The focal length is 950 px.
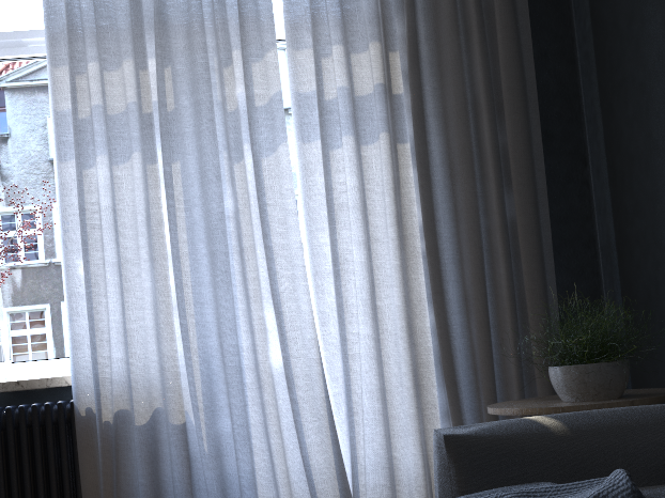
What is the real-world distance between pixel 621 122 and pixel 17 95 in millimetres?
2404

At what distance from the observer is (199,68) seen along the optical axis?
3568 millimetres

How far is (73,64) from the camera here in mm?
3558

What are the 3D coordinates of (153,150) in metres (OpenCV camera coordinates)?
(-0.65, -0.36, 3.53)

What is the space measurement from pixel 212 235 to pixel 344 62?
831mm

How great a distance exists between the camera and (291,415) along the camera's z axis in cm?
346

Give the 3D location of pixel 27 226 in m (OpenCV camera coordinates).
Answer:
(-1.24, -0.09, 3.92)

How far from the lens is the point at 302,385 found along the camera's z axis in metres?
3.41

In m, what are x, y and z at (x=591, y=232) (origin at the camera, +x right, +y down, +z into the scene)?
(1.04, -0.07, 3.77)

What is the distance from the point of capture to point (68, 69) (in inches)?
140

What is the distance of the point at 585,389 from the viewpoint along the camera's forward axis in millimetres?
2677

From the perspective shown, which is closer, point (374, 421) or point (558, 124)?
point (374, 421)

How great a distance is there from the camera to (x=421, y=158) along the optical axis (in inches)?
140

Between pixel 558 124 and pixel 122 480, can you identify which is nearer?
pixel 122 480

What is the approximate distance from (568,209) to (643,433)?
159 cm

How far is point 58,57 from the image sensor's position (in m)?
3.60

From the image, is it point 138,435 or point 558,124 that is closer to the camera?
point 138,435

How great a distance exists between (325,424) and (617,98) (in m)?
1.59

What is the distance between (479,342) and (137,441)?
1.30 m

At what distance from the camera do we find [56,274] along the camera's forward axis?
390 cm

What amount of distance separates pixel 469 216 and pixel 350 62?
0.73 meters
